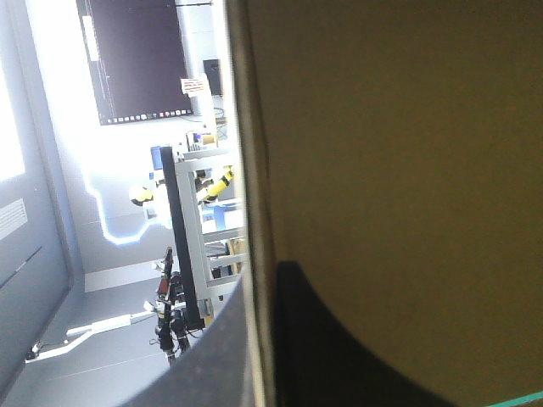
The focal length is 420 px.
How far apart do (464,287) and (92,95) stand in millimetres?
4963

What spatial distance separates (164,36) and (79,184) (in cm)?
191.7

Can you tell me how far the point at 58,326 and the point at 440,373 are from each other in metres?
4.703

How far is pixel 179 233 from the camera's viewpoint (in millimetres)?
1747

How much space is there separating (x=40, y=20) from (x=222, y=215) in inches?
107.27

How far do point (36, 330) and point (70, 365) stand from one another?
0.479 m

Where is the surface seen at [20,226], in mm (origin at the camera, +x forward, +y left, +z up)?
(3753, 2192, -392)

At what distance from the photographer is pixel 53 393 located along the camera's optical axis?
3382 millimetres

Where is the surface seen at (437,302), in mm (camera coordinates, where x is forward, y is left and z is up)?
(175, -70, -50)

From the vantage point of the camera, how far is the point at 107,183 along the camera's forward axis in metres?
4.833

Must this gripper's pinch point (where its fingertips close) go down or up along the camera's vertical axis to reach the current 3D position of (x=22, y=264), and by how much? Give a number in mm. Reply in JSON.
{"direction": "down", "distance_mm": 681}

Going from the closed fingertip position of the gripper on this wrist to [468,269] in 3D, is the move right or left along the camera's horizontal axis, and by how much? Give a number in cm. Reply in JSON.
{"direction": "right", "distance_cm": 8.1}

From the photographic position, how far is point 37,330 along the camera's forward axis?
151.49 inches

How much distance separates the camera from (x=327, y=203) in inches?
6.31

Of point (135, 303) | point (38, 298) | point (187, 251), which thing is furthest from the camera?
point (135, 303)

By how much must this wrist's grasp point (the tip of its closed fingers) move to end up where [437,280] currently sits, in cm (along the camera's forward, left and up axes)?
(5.4, -6.8, -0.9)

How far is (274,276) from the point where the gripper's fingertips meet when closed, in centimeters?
1.6

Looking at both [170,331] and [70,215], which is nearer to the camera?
[170,331]

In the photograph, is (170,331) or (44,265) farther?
(44,265)

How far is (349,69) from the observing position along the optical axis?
0.521 ft

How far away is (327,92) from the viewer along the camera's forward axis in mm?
158

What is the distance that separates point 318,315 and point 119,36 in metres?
5.060

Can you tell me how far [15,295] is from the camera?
3535 mm

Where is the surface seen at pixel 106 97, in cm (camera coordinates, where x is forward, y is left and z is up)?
(465.4, 178.5, 94.5)

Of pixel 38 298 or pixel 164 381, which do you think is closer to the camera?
pixel 164 381

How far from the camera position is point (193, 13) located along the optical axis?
481.8 cm

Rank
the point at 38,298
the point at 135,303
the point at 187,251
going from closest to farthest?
the point at 187,251
the point at 38,298
the point at 135,303
